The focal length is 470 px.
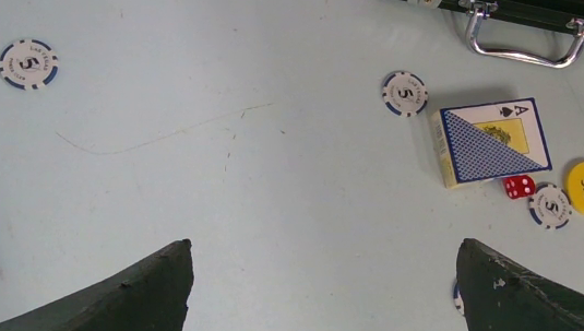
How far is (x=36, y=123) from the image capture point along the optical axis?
0.365m

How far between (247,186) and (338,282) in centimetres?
10.3

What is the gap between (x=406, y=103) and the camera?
401mm

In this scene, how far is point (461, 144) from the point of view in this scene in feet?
1.234

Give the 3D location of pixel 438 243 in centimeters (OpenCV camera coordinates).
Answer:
(12.1, 6.4, 37.6)

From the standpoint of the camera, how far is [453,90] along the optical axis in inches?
16.18

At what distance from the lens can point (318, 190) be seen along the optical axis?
376 millimetres

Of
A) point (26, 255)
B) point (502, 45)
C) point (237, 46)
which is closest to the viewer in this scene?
point (26, 255)

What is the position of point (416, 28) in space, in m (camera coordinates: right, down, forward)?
(0.113, -0.123, 0.421)

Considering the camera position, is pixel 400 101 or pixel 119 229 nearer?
pixel 119 229

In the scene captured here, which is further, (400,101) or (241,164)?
(400,101)

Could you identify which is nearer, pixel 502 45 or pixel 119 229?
pixel 119 229

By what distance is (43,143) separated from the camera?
0.362m

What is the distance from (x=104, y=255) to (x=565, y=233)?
1.238 feet

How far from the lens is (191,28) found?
1.304 feet

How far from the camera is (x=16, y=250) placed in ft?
1.122

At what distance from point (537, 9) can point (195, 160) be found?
31.7 cm

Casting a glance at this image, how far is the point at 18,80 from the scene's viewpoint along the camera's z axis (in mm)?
371

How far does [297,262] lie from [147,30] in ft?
0.727

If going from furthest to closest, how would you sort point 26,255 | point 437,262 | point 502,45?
point 502,45 → point 437,262 → point 26,255

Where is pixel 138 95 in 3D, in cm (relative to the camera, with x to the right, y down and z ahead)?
(-11.9, -5.4, 37.9)

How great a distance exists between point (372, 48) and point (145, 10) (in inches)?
7.52

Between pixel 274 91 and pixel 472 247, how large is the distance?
284 millimetres
